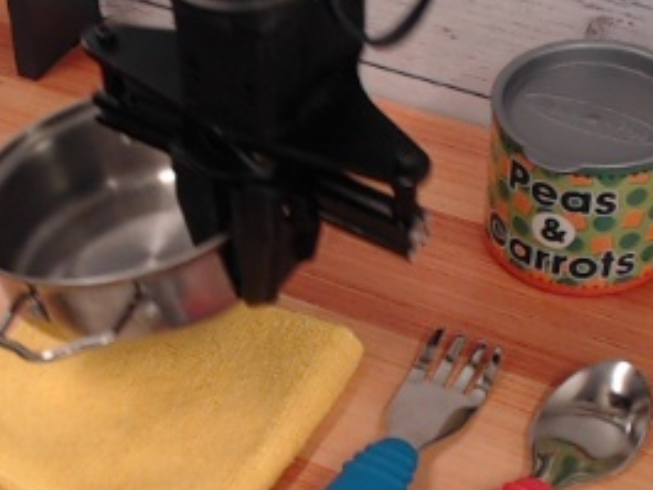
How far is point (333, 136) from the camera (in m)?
0.37
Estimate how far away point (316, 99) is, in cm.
38.0
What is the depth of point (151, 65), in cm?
38.9
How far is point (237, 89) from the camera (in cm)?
36.4
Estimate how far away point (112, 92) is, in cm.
40.9
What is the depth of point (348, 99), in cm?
38.0
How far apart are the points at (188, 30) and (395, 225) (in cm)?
7.0
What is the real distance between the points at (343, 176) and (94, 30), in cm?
7.8
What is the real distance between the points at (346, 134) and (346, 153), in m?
0.007
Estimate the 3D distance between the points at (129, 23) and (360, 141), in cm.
7.6
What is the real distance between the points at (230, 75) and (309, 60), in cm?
2.1
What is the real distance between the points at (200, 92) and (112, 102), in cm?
4.4
